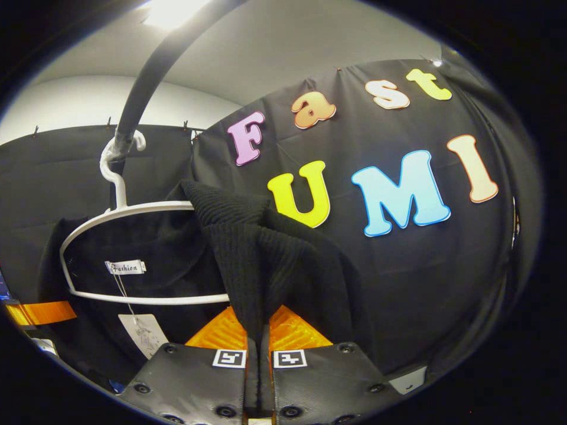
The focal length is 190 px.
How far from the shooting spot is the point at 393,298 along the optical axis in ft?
1.926

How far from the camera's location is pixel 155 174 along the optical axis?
3.827 ft

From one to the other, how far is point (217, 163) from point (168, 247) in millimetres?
1118

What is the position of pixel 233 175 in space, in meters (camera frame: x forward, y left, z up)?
(1.064, 0.288, 0.248)

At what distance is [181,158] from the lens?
1233 millimetres

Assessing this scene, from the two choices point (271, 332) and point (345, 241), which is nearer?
point (271, 332)

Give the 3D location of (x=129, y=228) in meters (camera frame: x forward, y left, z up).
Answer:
(0.140, 0.149, -0.017)

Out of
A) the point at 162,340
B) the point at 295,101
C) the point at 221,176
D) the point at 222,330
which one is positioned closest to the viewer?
the point at 222,330

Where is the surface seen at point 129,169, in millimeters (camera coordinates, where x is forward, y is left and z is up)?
(1072, 1180, 401)

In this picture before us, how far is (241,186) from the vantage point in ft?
3.365

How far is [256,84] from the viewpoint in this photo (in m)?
2.157

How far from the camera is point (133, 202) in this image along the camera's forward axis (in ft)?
3.619

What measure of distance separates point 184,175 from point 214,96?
86.88 inches

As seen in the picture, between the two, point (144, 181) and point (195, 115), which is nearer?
point (144, 181)

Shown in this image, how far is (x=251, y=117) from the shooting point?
3.328ft

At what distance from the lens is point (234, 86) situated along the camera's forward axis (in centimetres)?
215.5

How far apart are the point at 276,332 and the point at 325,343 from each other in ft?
0.092

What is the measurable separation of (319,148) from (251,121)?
493 mm

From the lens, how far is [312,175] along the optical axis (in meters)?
0.828

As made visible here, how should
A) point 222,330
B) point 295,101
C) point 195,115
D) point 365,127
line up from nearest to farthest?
1. point 222,330
2. point 365,127
3. point 295,101
4. point 195,115

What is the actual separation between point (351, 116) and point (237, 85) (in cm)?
233.5

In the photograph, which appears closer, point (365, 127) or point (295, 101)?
point (365, 127)

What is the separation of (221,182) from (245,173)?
19.0cm
